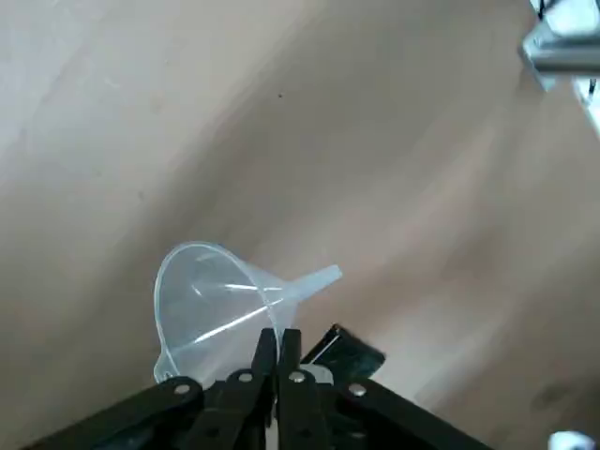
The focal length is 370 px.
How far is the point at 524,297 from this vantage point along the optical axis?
0.68 metres

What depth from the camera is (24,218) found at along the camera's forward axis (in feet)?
1.38

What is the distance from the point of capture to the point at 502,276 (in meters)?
0.64

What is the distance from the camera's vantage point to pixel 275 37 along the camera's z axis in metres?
0.41

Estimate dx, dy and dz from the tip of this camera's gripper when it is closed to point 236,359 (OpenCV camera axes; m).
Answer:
(-0.031, 0.028, 0.066)

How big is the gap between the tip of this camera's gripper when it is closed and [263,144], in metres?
0.34

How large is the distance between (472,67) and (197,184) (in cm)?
38.8

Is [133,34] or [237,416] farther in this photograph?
[133,34]

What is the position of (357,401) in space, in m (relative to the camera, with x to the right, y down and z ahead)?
(0.015, 0.047, 0.098)

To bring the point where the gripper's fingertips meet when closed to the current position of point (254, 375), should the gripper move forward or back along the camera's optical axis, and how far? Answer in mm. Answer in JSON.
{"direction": "back", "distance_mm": 44}

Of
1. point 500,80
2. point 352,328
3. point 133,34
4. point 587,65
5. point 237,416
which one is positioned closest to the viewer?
point 237,416

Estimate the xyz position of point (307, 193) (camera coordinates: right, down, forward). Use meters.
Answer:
(0.008, -0.049, 0.491)

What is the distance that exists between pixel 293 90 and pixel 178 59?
13.2cm

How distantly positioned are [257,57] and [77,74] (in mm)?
190

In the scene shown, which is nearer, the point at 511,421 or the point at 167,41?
the point at 167,41

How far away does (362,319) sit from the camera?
0.61m

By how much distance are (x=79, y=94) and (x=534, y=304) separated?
31.71 inches

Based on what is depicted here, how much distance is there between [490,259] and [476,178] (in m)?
0.16

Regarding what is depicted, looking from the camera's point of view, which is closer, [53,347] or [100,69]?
[100,69]

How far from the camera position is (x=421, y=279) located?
0.60 meters

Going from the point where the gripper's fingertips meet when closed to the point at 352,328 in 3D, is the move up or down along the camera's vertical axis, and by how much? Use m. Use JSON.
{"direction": "down", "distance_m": 0.114}

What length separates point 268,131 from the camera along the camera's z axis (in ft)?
1.46

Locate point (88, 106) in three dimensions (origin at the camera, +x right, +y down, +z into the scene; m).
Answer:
(-0.230, -0.134, 0.389)

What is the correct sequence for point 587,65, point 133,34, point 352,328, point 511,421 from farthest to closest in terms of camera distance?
point 511,421 > point 352,328 > point 587,65 > point 133,34

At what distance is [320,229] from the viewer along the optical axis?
51.8 centimetres

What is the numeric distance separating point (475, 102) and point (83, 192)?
1.691 ft

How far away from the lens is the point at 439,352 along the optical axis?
0.69m
